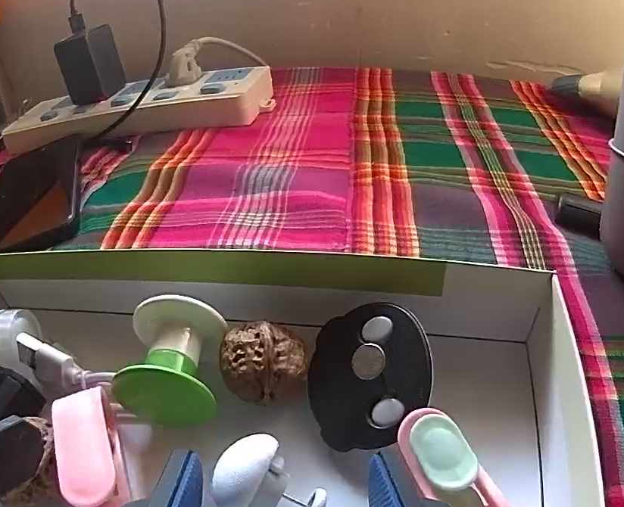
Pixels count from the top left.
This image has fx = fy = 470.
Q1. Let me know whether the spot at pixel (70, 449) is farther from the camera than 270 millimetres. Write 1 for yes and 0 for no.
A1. 0

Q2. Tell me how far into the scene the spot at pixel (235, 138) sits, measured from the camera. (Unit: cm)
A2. About 31.6 centimetres.

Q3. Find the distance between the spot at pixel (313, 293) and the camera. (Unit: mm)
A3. It's about 160 millimetres away.

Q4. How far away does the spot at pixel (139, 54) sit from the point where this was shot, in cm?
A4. 47.0 centimetres, roughly.

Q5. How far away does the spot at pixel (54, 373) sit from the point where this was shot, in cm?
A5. About 14.8 centimetres from the camera.

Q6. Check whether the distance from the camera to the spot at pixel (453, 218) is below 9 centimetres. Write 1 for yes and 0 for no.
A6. 0

